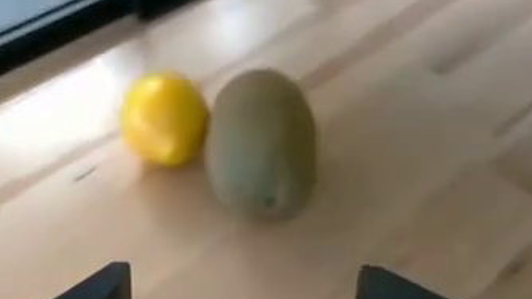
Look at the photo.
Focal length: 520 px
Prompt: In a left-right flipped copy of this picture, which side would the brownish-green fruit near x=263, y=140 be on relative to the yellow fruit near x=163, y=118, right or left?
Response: Left.

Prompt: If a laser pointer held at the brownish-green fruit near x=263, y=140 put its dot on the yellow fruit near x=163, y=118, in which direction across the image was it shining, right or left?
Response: Left.

